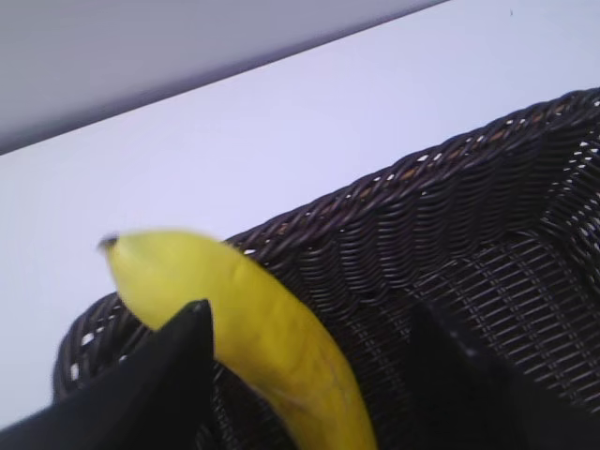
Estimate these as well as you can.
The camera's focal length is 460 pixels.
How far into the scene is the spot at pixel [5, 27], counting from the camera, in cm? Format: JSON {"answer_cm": 29.0}
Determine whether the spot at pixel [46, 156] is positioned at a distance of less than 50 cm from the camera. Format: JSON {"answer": true}
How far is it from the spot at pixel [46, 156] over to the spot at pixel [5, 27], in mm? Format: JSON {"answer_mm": 85}
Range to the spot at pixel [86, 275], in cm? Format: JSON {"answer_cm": 28.0}
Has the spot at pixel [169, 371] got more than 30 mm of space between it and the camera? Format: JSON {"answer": true}
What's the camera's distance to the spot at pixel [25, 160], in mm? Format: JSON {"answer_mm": 324}
